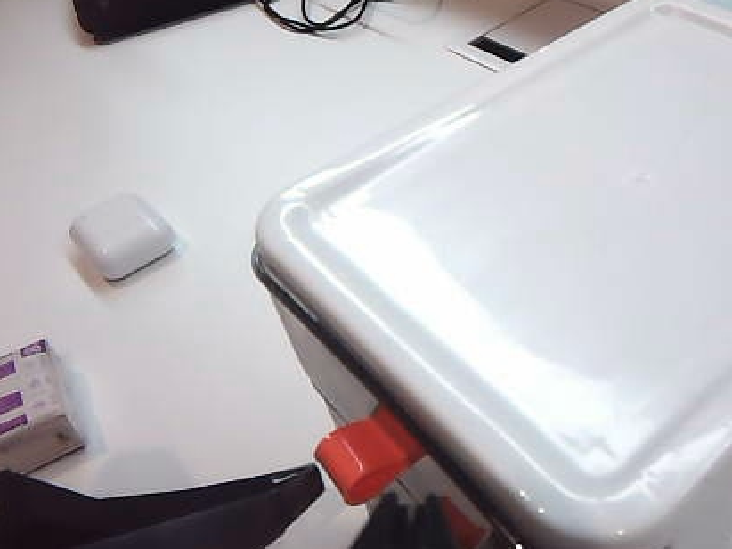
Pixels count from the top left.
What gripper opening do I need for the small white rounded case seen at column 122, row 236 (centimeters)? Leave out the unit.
4.2
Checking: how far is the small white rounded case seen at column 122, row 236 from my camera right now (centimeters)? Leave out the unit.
43.7
